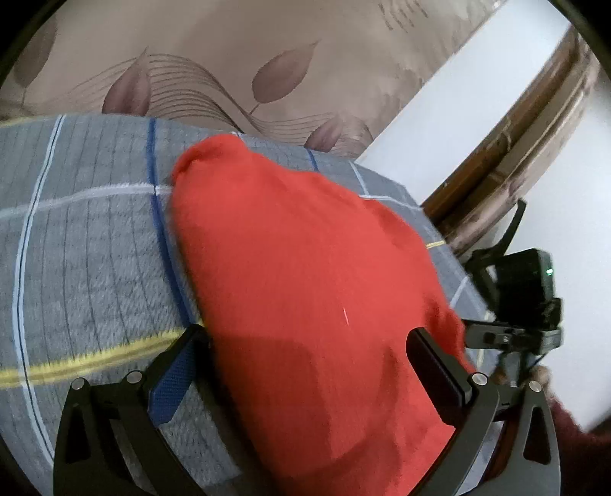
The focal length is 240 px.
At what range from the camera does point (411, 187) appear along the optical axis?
670 mm

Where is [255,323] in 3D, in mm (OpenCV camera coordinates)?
(-22, 28, 99)

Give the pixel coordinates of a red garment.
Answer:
(305, 267)

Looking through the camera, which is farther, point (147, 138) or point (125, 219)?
point (147, 138)

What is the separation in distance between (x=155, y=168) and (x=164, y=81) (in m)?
0.100

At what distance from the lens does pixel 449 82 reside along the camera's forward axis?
0.306 m

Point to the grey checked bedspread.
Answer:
(84,248)

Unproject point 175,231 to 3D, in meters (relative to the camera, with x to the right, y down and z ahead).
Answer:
(-0.089, -0.020, 0.144)

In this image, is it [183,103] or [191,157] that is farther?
[183,103]

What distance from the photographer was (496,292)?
0.239m

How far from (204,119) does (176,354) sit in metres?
0.247

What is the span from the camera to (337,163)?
359 millimetres

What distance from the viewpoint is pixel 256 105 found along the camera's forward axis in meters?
0.228

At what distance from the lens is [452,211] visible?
3.369 ft

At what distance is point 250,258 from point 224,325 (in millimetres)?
35

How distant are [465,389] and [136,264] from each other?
17.4 cm

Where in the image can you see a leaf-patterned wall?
(267, 57)

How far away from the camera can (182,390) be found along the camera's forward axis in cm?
7.7

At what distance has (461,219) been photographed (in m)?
0.972

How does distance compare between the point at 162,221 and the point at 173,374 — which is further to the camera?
the point at 162,221
